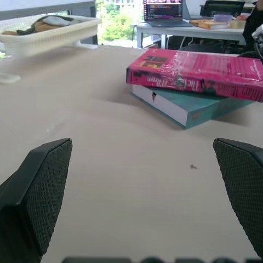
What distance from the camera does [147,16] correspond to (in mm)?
1472

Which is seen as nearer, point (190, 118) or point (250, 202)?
point (250, 202)

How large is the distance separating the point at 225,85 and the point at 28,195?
0.336 meters

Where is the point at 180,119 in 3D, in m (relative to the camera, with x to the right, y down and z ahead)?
(0.073, -0.018, 0.328)

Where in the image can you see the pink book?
[199,68]

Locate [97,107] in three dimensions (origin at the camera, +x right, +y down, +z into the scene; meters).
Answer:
(-0.060, -0.042, 0.376)

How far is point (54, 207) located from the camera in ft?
0.254

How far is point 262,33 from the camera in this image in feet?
1.507

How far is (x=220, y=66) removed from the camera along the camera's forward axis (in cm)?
39.2

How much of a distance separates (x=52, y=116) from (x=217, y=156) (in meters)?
0.299

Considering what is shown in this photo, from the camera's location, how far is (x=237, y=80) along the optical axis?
13.19 inches

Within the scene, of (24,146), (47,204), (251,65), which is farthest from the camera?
(251,65)

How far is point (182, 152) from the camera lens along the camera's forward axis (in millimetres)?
278

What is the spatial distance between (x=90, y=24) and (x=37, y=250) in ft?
2.118

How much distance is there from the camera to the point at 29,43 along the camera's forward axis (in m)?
0.441

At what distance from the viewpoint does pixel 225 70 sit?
37.2 cm
